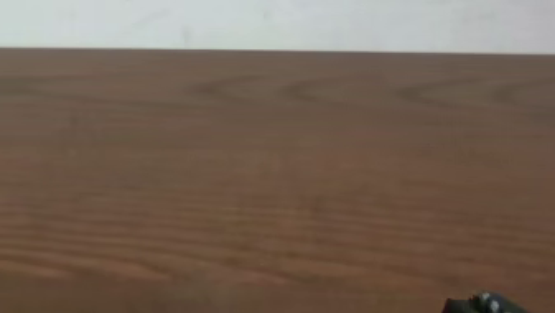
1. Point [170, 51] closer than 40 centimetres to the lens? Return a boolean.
false
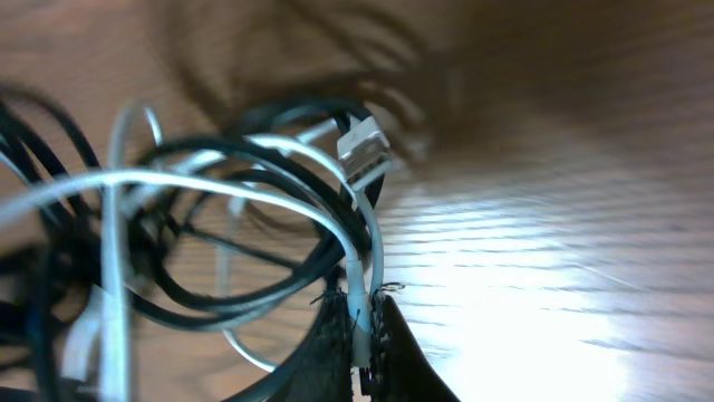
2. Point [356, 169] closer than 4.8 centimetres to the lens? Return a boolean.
false
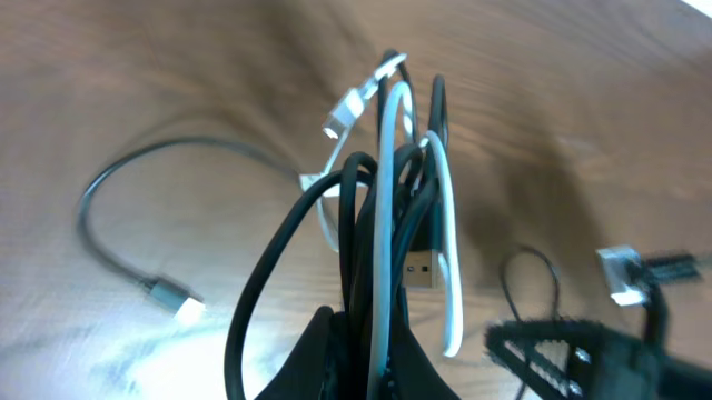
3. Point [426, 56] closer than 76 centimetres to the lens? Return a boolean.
true
